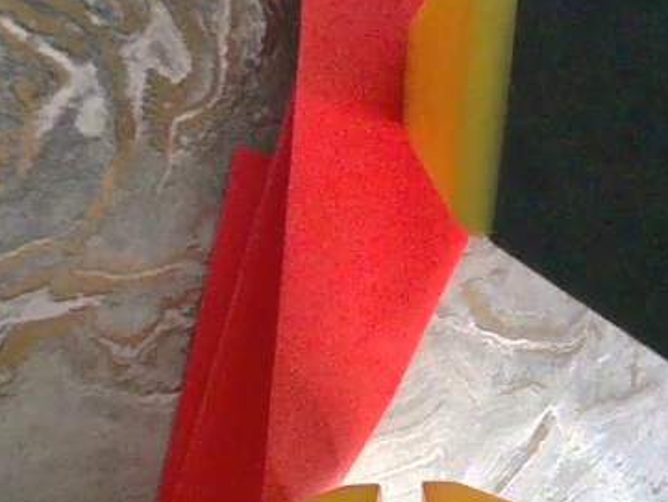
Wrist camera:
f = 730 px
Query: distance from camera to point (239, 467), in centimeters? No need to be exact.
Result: 10 centimeters.
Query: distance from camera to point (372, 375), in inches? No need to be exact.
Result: 5 inches.
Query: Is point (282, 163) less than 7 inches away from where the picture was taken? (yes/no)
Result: Yes.
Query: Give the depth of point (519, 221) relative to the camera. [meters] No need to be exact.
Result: 0.07 meters.
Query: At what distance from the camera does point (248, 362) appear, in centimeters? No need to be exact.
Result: 10 centimeters.
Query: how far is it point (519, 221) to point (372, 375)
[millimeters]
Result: 53 millimeters.
